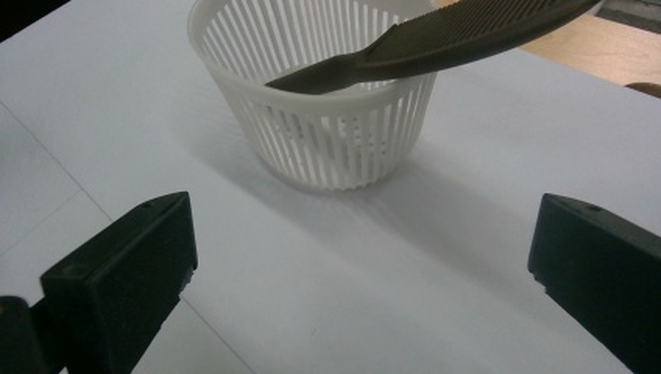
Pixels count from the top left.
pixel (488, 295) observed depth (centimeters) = 18.4
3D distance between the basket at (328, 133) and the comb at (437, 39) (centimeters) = 6.5
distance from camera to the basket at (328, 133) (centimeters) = 17.0
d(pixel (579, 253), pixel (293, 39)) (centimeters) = 22.9
